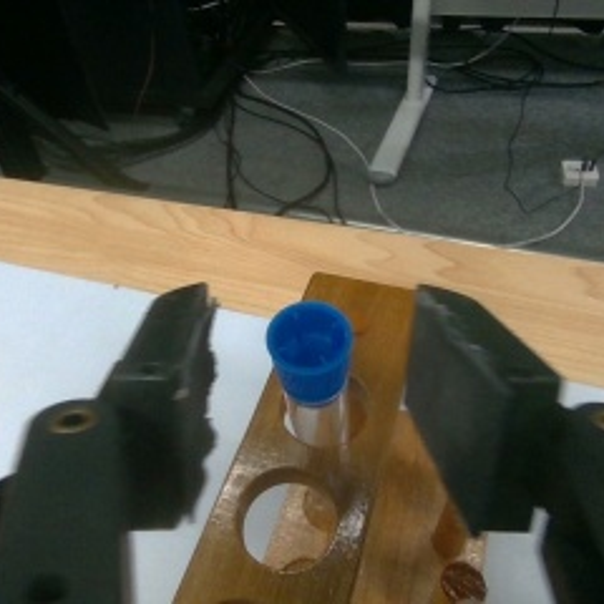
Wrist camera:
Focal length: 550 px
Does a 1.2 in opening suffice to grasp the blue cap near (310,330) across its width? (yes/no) yes
